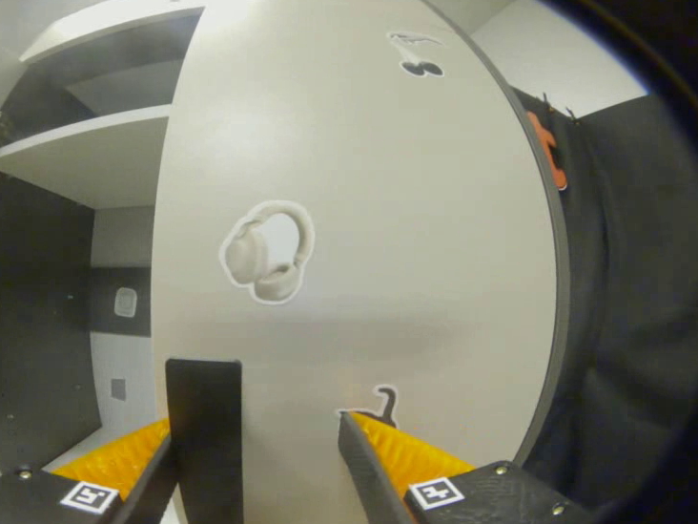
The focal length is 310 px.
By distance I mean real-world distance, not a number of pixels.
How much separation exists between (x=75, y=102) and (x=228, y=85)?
0.358m

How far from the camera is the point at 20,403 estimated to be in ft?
0.491

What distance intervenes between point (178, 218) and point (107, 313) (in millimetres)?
379

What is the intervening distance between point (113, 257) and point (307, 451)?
0.436 m

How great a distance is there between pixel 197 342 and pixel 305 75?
19.2cm

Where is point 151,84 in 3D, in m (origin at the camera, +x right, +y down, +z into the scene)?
(-0.240, -0.294, 0.283)

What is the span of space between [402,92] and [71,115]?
0.439 metres

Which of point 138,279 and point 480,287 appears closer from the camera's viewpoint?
point 480,287

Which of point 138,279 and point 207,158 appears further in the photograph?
point 138,279

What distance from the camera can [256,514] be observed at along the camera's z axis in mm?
119

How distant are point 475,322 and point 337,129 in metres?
0.145

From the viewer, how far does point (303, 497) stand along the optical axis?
0.424 ft

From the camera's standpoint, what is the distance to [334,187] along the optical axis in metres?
0.153

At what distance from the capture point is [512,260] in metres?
0.176

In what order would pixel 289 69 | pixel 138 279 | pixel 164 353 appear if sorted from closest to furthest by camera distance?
pixel 164 353
pixel 289 69
pixel 138 279

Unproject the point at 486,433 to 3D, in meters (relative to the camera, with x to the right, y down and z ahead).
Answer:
(0.105, 0.123, 0.161)

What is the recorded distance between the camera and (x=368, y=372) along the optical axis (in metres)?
0.146

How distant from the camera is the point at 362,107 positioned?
165 mm

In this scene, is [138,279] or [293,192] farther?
[138,279]

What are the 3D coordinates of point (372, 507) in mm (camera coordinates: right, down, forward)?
(18, 99, 77)

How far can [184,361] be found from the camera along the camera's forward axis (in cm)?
9.7

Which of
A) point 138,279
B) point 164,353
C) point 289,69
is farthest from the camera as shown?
point 138,279

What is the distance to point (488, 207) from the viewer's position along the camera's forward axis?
0.576 ft
